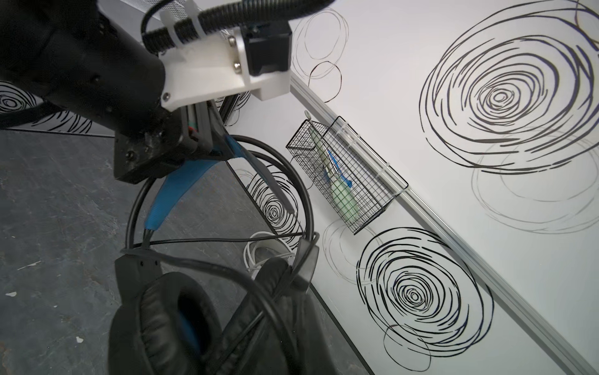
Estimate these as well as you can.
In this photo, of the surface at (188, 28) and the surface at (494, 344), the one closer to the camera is the surface at (188, 28).
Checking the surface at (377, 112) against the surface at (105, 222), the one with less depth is the surface at (105, 222).
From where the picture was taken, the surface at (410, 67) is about 21 inches away.
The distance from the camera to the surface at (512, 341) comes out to 18 inches.
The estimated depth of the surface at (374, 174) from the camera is 23 inches.
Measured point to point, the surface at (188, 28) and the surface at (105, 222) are 20 inches apart.
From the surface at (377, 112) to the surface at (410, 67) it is 5 inches.
